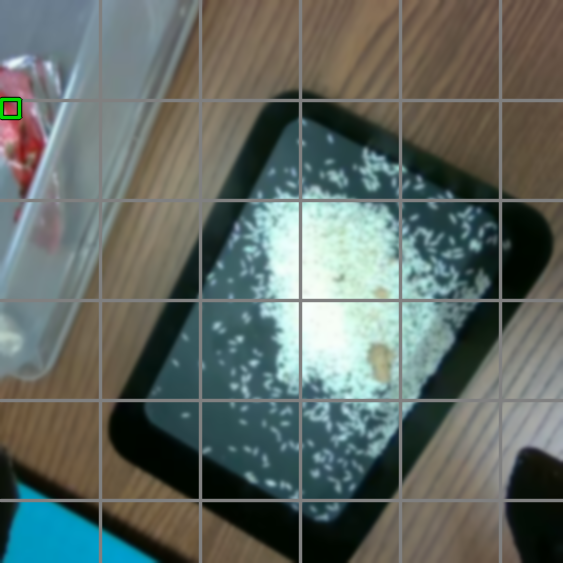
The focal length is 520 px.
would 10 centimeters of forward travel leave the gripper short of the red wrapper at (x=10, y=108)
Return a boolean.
true
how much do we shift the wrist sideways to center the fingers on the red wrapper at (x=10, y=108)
17.1 centimeters left
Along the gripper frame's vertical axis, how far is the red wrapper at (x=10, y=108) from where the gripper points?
3.5 centimeters up
